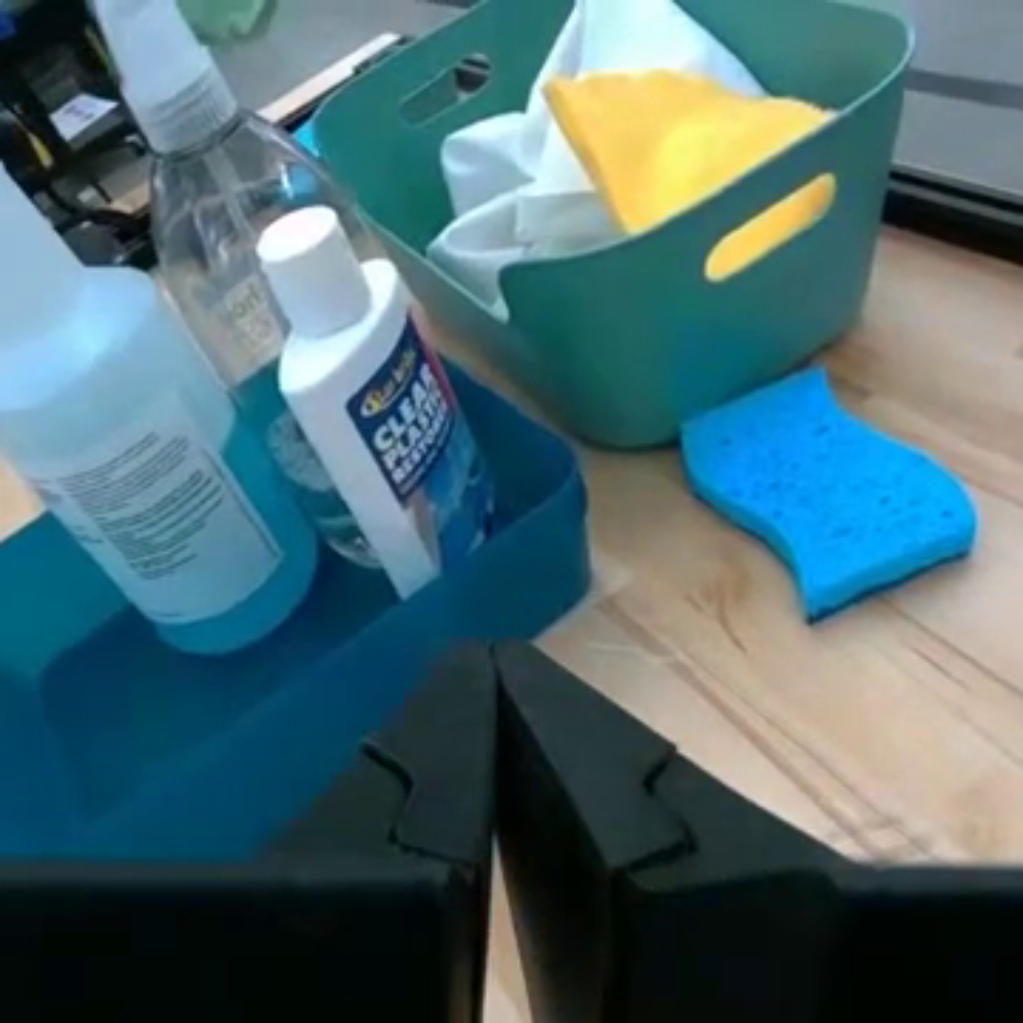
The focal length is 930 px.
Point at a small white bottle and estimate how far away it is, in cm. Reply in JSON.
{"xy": [362, 379], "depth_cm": 28.3}
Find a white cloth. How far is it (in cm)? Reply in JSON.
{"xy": [532, 214], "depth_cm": 42.8}
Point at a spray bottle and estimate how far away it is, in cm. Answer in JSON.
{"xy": [92, 396], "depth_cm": 32.4}
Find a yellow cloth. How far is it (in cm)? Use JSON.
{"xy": [666, 132], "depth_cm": 40.3}
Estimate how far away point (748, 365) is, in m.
0.38
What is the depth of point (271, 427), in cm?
37.7
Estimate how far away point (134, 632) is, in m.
0.46
